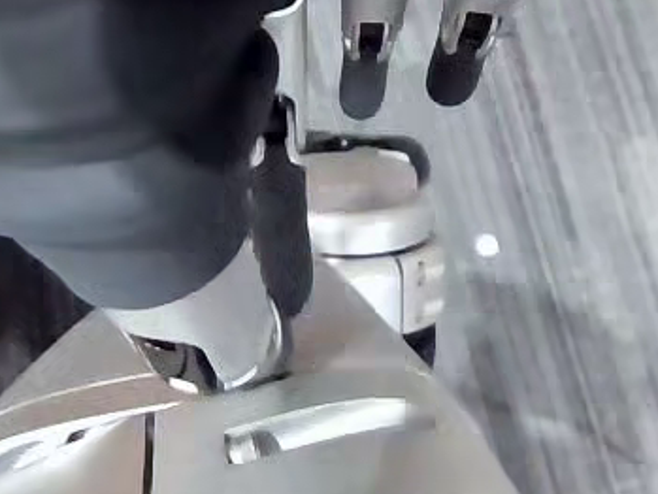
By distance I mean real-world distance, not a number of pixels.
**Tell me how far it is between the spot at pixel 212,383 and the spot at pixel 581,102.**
Roughly 605 millimetres.

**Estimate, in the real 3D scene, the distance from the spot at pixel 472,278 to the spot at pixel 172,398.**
Roughly 481 millimetres.

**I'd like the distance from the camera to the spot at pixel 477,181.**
Roughly 610 millimetres.

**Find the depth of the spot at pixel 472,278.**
Roughly 592 millimetres.

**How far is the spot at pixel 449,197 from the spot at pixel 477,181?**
Roughly 34 millimetres.

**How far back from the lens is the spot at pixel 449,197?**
Roughly 608 millimetres.

